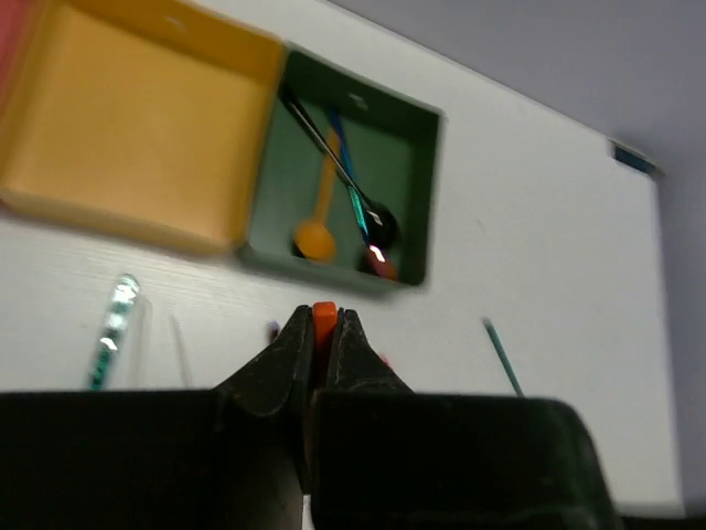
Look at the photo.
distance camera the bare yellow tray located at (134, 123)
Its depth is about 38.4 centimeters.
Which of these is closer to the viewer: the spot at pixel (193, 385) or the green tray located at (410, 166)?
The spot at pixel (193, 385) is the nearer one.
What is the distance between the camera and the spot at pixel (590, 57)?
About 55.1 centimeters.
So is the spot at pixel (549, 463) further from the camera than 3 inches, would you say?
no
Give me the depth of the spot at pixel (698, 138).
Looks like 68.9 centimeters.
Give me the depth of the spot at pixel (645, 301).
The camera is 67.8 centimeters from the spot at pixel (645, 301).
